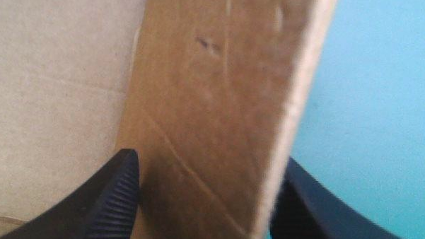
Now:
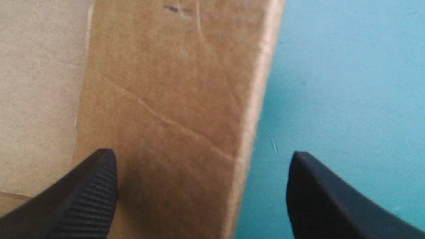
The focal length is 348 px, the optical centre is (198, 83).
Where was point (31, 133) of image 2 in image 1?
[19, 152]
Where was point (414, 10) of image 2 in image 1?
out of view
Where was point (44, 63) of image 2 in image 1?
[33, 78]
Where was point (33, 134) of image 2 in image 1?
[21, 154]
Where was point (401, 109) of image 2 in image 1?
[420, 134]
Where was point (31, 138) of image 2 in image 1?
[19, 158]
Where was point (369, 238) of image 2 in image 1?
on the gripper
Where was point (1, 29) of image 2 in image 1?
out of view
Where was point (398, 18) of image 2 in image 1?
[421, 36]
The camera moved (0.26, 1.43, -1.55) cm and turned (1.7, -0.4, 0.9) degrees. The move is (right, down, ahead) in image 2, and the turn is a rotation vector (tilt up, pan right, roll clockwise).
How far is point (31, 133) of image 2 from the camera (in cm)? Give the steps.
In image 1: (19, 152)
Lens distortion: small
Without the rotation = (19, 152) rotated by (-1.7, 0.4, -0.9) degrees = (22, 165)
Parallax in y = 165 − 133 = 32 px
Pixels from centre = 165 − 83 = 82 px
Depth = (focal length × move down − pixels from centre × move ahead) ÷ parallax = (348 × 1.43 − 82 × (-1.55)) ÷ 32 = (497.64 − (-127.1)) ÷ 32 = 624.74 ÷ 32 = 19.5 cm
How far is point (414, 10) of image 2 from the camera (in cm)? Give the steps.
In image 1: out of view, so can't triangulate
Estimated depth ≈ 17.5 cm
